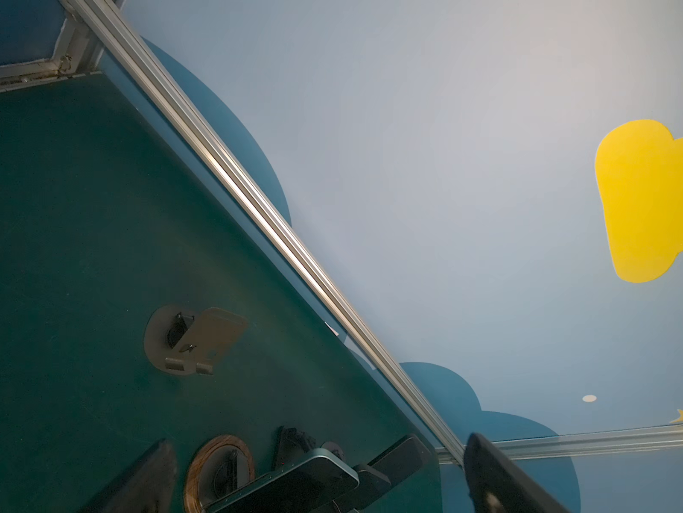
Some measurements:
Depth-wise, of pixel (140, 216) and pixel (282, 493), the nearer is pixel (282, 493).
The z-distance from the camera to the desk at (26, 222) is 26.1 centimetres.
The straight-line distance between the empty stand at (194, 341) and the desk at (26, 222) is 19.4 centimetres.
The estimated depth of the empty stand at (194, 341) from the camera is 29.0 centimetres.
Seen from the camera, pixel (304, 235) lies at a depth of 52.3 centimetres.
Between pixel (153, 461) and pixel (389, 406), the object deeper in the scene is pixel (389, 406).
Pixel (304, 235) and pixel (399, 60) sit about 27.5 centimetres from each other.
